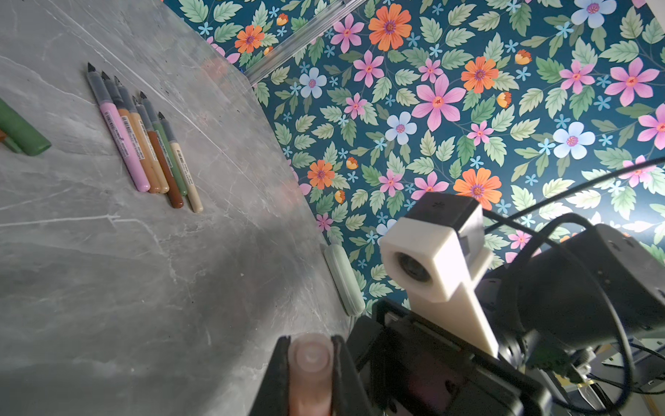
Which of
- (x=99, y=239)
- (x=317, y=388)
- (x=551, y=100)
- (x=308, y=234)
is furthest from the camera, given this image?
(x=551, y=100)

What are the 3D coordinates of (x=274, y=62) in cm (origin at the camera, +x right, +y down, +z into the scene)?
(-18.6, -42.7, 76.7)

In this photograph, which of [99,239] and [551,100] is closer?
[99,239]

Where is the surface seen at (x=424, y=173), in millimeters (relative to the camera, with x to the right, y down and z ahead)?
(266, -94, 749)

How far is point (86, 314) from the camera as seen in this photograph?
0.14 m

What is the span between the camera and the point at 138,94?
0.27 metres

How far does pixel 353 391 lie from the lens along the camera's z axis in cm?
6.7

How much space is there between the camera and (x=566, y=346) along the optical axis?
166 mm

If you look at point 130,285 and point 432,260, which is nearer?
point 432,260

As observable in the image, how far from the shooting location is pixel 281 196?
21.70 inches

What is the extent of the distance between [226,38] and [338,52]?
0.32 m

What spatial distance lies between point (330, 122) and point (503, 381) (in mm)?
732

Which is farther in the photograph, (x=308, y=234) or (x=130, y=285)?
(x=308, y=234)

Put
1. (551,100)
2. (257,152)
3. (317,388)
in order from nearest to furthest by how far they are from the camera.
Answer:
(317,388) < (257,152) < (551,100)

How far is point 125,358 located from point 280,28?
0.79m

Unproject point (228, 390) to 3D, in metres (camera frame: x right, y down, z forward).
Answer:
(-0.091, 0.149, 0.207)

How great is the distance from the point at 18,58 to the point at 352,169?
0.68m

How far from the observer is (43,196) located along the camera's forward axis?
0.468 ft

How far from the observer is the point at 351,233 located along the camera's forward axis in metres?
0.80

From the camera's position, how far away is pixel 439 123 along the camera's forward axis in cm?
73.1

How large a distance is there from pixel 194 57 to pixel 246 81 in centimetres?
27.3

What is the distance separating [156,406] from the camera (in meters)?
0.15

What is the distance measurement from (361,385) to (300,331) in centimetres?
32.8
